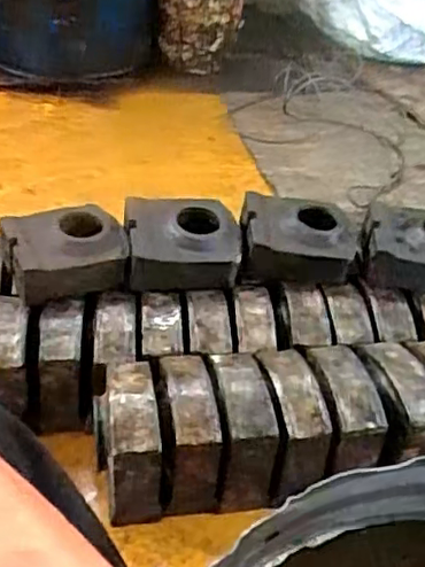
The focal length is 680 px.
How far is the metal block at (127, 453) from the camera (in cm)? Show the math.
Edge pixels: (120, 362), (141, 522)
Actual size: about 22.8 cm
Size in the image = sqrt((141 - 120)^2 + (522 - 362)^2) = 161 px
Distance = focal length * actual size / size in the image = 680 * 22.8 / 161 = 96.3 cm
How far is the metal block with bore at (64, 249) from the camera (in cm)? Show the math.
Edge pixels: (5, 259), (126, 235)
Actual size: about 20.3 cm
Size in the image = sqrt((126 - 5)^2 + (259 - 235)^2) = 123 px
Distance = focal length * actual size / size in the image = 680 * 20.3 / 123 = 112.2 cm
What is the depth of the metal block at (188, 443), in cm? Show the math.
Edge pixels: (186, 355), (196, 513)
Actual size: about 22.6 cm
Size in the image = sqrt((196 - 186)^2 + (513 - 355)^2) = 158 px
Distance = focal length * actual size / size in the image = 680 * 22.6 / 158 = 97.3 cm
